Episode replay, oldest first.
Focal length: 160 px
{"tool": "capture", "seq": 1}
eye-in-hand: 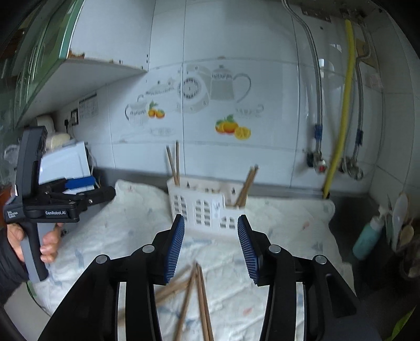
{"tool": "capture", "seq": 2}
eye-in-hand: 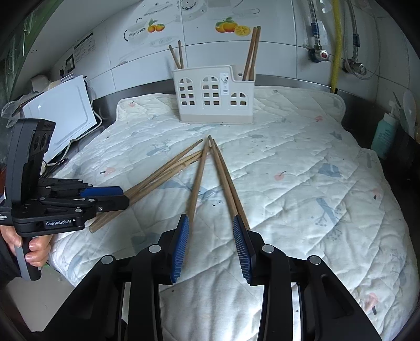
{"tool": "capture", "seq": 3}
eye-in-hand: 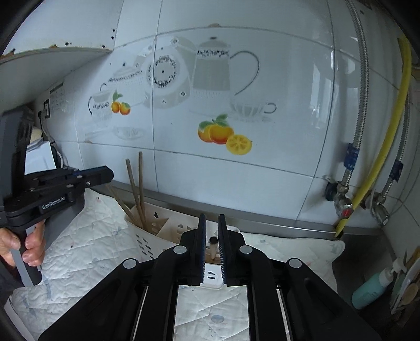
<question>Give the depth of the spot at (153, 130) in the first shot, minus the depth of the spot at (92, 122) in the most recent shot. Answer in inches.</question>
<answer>5.8 inches</answer>
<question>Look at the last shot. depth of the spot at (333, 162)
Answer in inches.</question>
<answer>9.4 inches</answer>
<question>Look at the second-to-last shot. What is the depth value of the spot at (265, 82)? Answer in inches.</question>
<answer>14.9 inches</answer>
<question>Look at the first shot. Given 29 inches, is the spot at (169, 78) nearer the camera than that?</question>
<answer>yep</answer>
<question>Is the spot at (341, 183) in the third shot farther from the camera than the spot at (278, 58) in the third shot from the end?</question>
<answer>nope</answer>
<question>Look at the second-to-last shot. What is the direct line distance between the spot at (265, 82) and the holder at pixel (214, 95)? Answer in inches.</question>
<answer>6.9 inches</answer>
